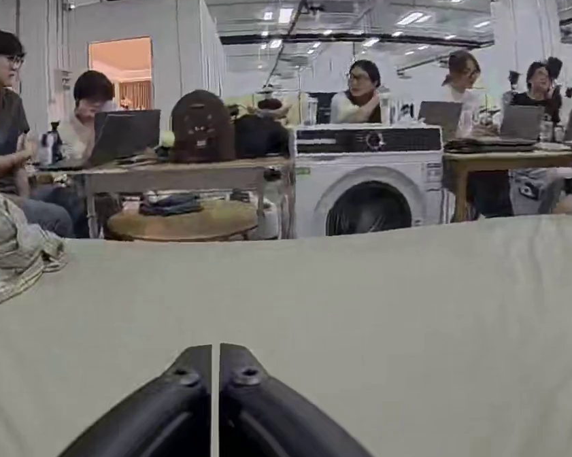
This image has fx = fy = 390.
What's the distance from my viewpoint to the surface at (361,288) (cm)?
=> 71.0 cm.
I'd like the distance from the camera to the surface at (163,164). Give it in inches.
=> 53.0 in.
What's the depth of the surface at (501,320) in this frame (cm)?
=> 55.4 cm.
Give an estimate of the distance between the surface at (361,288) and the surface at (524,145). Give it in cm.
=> 126.1 cm.
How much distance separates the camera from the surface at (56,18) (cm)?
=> 475.0 cm.
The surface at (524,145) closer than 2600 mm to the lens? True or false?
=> True.
